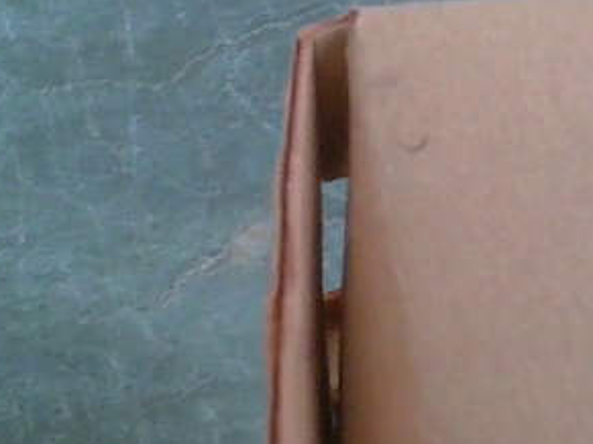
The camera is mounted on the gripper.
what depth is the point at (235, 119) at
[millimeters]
I'd estimate 230 millimeters.
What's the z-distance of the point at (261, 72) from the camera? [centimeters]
About 23.8 centimeters.
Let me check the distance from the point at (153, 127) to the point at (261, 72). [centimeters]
Straight line: 4.1 centimeters.
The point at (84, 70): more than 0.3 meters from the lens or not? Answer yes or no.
no
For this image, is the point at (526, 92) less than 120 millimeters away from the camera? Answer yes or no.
yes
